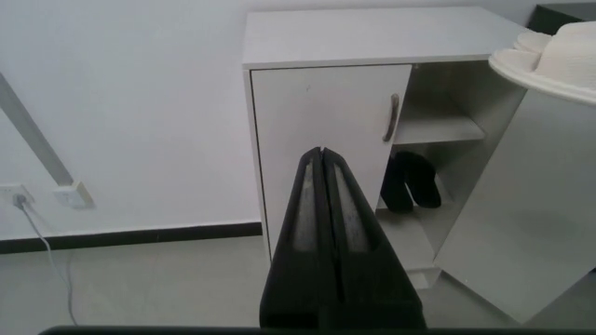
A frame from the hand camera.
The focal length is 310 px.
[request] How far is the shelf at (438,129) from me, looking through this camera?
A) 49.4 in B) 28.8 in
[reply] B
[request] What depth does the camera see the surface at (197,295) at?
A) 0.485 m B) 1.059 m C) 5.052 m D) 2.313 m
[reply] B
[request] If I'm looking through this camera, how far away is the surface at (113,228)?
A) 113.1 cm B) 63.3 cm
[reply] A
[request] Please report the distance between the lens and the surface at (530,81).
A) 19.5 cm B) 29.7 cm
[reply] B
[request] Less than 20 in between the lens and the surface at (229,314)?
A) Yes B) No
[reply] B
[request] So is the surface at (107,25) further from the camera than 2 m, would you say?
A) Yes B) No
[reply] B
